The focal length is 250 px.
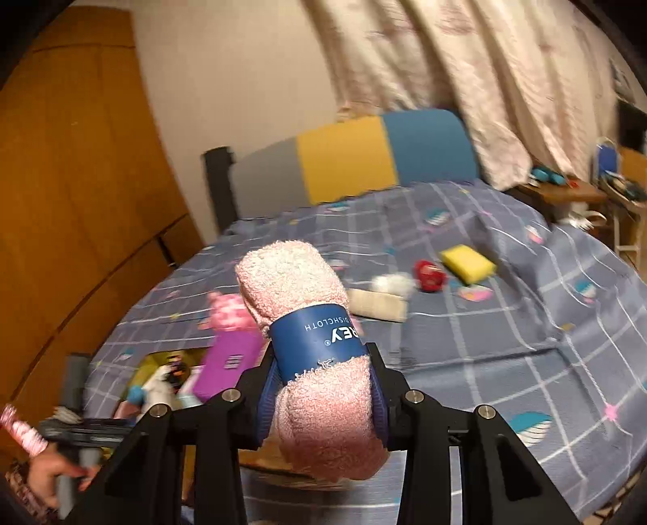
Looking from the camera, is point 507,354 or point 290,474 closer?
point 290,474

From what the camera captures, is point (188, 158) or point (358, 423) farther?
point (188, 158)

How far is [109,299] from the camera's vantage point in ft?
2.651

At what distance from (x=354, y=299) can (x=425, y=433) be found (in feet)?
1.228

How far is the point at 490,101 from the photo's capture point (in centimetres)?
66.8

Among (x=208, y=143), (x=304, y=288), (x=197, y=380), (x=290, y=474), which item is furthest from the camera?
(x=208, y=143)

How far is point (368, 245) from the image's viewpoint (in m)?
0.699

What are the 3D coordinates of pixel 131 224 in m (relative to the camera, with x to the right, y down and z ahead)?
(-0.964, -0.294, 0.967)

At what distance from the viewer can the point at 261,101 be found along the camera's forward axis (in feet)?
3.323

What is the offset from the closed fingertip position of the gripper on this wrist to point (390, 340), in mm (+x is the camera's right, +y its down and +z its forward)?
(107, 56, 246)

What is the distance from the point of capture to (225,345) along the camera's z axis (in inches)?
11.24

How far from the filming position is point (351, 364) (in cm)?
9.3

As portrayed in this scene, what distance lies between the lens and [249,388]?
81 mm

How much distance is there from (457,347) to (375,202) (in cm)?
64.2

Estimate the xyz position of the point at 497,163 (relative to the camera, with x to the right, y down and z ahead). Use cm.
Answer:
(75.8, -51.0, 78.1)

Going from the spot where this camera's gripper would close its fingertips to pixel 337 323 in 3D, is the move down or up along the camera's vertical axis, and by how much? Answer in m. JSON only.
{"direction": "up", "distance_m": 0.019}

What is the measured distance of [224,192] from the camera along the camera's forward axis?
1175 millimetres

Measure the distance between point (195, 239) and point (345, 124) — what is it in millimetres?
1146

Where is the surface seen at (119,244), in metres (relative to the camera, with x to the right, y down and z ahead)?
(-0.968, -0.182, 0.890)

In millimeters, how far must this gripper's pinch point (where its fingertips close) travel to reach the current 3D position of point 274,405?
49

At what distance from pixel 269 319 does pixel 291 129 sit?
50.07 inches

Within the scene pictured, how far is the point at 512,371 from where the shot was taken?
25.3 cm

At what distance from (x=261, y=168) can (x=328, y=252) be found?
2.049 feet

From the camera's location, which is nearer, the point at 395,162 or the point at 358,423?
the point at 358,423

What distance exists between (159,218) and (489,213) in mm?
1515

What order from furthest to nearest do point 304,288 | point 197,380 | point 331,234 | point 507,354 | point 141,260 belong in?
point 141,260 → point 331,234 → point 507,354 → point 197,380 → point 304,288

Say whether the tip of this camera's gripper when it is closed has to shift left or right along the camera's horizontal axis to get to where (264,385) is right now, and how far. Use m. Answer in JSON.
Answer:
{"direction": "left", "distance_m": 0.022}
